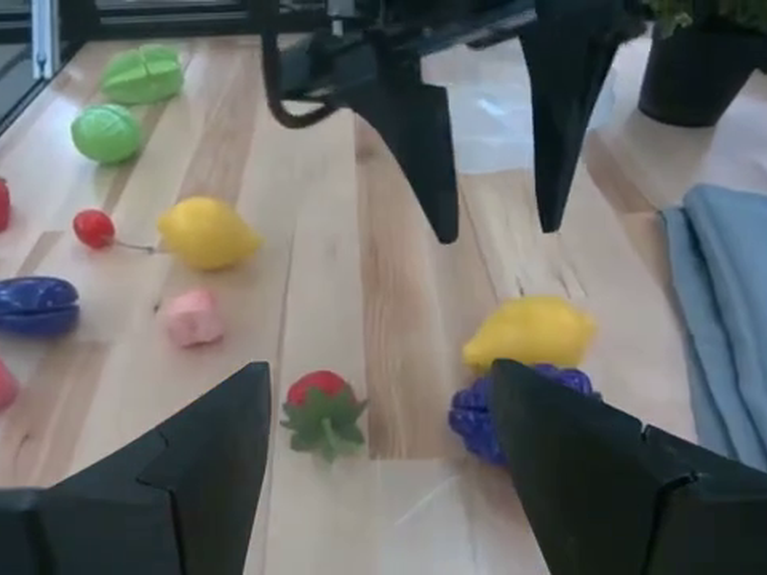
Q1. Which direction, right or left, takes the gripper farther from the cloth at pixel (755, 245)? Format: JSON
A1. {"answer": "left"}

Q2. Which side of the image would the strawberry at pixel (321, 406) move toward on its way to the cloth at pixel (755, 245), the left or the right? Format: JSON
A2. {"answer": "right"}

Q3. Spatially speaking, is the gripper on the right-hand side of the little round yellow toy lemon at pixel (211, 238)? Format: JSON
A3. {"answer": true}

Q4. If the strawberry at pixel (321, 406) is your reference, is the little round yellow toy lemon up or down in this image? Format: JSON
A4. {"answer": "up"}

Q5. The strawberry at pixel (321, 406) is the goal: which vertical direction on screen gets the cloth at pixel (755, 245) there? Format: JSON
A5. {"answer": "down"}

